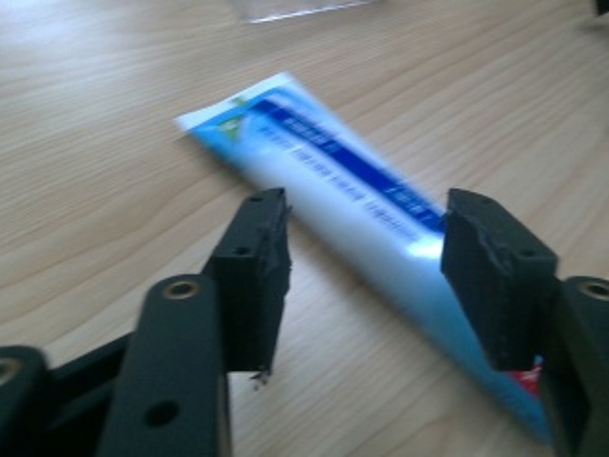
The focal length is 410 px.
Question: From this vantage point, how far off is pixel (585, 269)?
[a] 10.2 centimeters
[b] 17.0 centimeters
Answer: b

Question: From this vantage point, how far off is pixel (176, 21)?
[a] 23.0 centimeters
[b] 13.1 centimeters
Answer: a

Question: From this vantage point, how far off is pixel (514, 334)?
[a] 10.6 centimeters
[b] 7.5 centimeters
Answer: b

